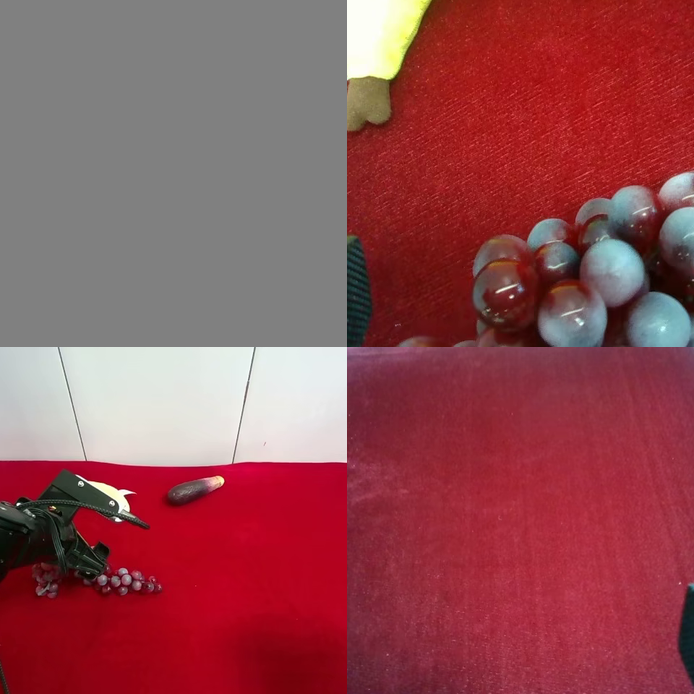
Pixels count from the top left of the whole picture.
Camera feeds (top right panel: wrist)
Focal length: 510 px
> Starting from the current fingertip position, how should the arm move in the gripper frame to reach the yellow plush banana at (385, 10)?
That's 0.082 metres left, 0.036 metres up and 0.140 metres forward.
